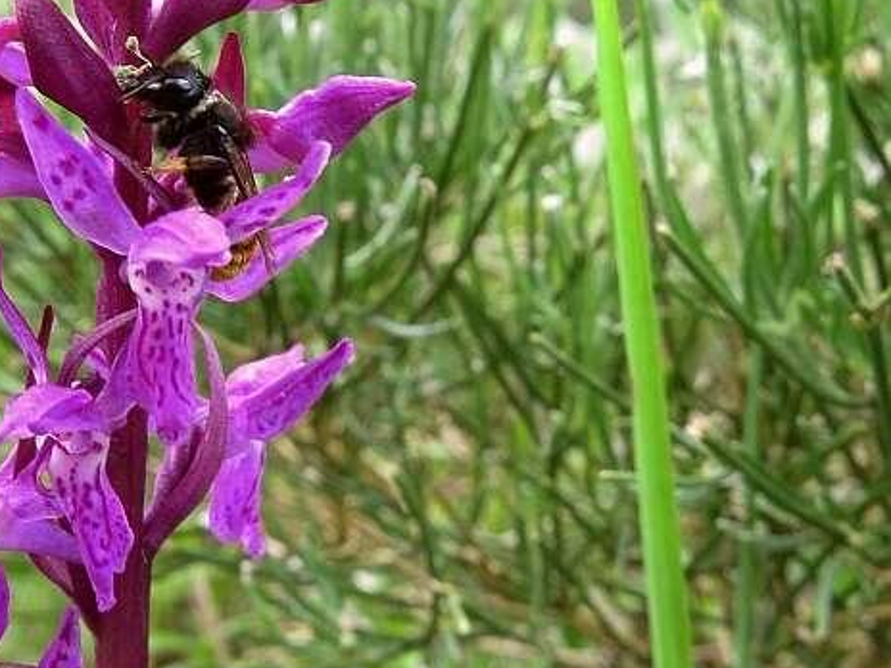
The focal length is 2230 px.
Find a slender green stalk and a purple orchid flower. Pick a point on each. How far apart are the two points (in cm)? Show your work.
Slender green stalk: pixel (650, 455), depth ≈ 23.7 cm
Purple orchid flower: pixel (162, 254), depth ≈ 19.9 cm
Gap in the image plane ≈ 5.6 cm
Depth gap = 23.7 − 19.9 = 3.8 cm
Straight-line distance = √(gap in the image plane² + depth gap²) = √(5.6² + 3.8²) = 6.8 cm
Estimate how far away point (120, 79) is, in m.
0.206
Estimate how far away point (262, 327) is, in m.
0.337
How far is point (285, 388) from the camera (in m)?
0.219
